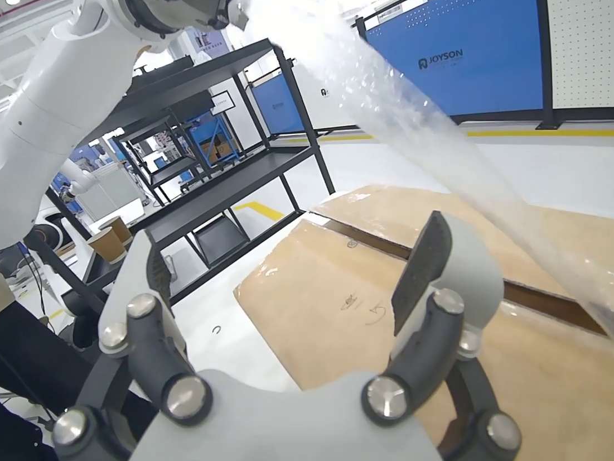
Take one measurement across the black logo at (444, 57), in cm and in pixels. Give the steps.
Physical size ~ 30.4 cm
Edges: (418, 64), (462, 53)
Size in the image = sqrt((462 - 418)**2 + (64 - 53)**2) = 45 px
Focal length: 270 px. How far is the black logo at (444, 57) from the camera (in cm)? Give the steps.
Depth = focal length * physical size / size in the image = 270 * 30.4 / 45 = 182.4 cm
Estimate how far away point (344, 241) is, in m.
0.272
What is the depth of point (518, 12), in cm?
141.4
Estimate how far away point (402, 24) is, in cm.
193.3
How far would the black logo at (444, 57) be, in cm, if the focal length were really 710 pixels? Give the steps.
Depth = focal length * physical size / size in the image = 710 * 30.4 / 45 = 479.6 cm
